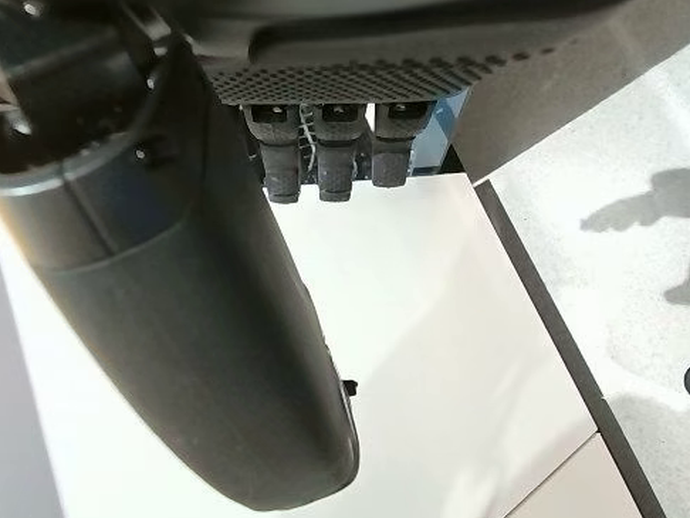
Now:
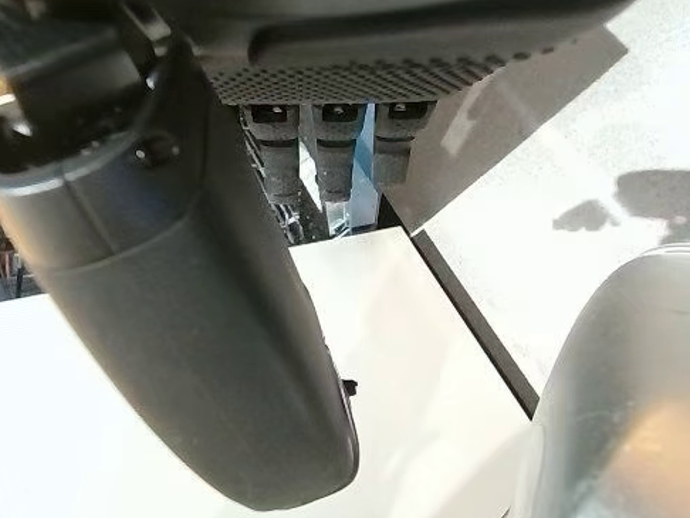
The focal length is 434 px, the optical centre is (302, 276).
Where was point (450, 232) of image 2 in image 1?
[519, 184]
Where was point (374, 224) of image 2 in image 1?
[437, 167]
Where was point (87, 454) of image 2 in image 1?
hidden
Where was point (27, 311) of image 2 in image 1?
hidden
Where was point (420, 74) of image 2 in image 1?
on the gripper
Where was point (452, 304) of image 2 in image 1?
[510, 264]
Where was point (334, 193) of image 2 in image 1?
on the gripper
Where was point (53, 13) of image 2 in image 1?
on the gripper
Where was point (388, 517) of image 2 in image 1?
[426, 472]
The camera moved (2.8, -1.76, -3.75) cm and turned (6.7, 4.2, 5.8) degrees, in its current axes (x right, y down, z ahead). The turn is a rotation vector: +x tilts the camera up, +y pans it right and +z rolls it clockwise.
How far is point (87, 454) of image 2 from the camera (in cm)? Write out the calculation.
In image 1: hidden, so can't triangulate
Depth by eye ≈ 37.2 cm
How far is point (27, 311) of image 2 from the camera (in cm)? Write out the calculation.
In image 1: hidden, so can't triangulate
Depth by eye ≈ 41.8 cm
